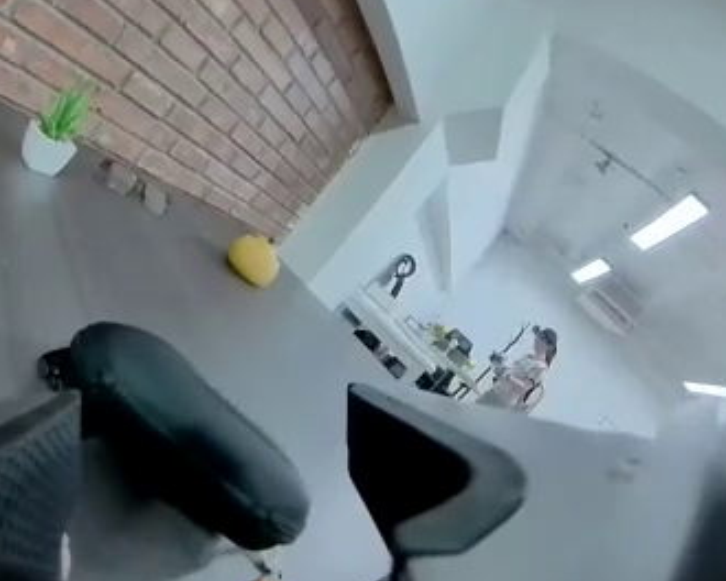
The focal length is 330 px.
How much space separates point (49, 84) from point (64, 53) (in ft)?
0.201

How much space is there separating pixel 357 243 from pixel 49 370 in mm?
1180

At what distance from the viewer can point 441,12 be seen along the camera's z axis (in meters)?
0.838

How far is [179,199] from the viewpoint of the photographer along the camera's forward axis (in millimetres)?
634

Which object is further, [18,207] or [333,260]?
[333,260]

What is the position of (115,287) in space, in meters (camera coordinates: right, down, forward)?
(-0.217, 0.005, 0.242)

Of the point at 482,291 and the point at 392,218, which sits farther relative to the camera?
the point at 482,291

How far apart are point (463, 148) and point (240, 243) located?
3.789 ft

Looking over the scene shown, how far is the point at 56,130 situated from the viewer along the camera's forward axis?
229mm

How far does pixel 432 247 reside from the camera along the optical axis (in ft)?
10.894

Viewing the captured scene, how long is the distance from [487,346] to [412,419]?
6.251m

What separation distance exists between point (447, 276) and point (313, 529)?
448.3 centimetres

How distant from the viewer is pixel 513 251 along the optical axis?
601.7 centimetres

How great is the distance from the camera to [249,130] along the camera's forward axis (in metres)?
0.746

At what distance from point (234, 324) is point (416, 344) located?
151.6 cm

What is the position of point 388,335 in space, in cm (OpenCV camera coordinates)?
(12.0, 20.9, 163.5)

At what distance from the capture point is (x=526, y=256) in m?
5.963

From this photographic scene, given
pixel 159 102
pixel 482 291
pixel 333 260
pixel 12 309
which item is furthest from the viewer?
pixel 482 291

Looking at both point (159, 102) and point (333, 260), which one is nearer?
point (159, 102)

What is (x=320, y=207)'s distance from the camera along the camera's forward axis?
1.216 metres

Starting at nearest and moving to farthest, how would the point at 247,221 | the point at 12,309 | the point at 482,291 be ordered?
the point at 12,309
the point at 247,221
the point at 482,291

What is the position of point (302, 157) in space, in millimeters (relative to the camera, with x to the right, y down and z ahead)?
(-171, -418, 991)

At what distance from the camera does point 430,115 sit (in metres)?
1.147
